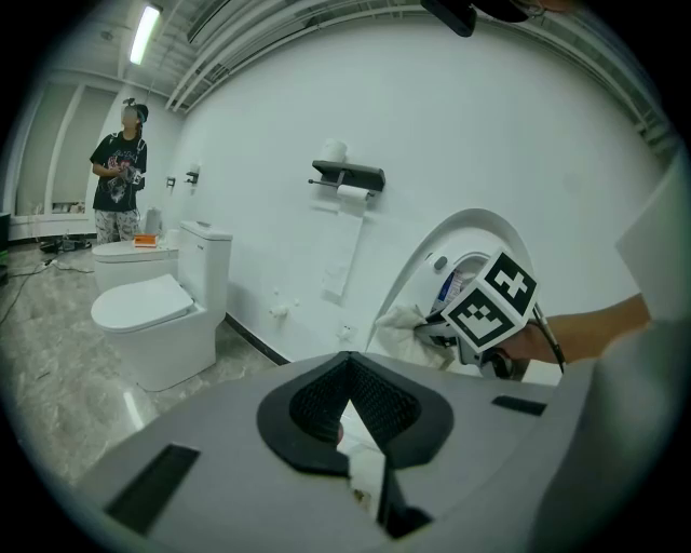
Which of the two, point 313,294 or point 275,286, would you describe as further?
point 275,286

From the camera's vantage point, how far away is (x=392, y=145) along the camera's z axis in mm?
530

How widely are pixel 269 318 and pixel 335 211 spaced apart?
675mm

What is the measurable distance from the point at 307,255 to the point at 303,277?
0.101m

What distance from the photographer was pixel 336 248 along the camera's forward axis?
0.600m

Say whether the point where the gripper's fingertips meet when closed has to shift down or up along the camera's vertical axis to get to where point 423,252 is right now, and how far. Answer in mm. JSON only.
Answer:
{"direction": "up", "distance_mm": 108}

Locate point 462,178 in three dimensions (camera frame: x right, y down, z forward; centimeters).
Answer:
(41.6, -34.7, 45.7)

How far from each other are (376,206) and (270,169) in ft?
2.143

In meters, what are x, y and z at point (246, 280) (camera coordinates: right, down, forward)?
(-0.607, 0.028, 0.905)

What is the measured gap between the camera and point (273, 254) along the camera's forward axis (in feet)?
2.617

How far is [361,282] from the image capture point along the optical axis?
0.636 m

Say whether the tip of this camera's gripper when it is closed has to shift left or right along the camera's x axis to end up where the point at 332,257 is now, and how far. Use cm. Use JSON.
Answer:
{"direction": "left", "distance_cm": 6.1}

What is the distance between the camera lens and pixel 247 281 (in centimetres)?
90.2

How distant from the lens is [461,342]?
0.165 metres

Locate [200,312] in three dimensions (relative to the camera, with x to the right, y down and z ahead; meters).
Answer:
(-0.612, 0.156, 0.540)

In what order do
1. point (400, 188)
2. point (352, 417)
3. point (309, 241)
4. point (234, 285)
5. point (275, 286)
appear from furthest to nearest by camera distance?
point (234, 285) → point (275, 286) → point (309, 241) → point (400, 188) → point (352, 417)

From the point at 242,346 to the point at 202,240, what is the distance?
2.401 feet

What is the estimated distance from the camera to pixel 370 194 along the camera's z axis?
0.516m

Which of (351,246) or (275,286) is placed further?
(275,286)

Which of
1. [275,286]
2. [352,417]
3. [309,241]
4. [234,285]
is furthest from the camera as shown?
[234,285]

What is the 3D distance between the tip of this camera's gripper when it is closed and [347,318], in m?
0.578

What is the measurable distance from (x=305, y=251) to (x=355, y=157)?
46.4cm

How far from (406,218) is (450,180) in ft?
0.717

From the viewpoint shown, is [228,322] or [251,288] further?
[228,322]

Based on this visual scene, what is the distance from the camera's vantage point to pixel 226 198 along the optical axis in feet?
3.080

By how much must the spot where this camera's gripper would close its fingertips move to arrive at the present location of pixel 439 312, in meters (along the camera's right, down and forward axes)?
(0.158, 0.012, 0.152)

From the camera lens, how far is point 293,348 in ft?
2.668
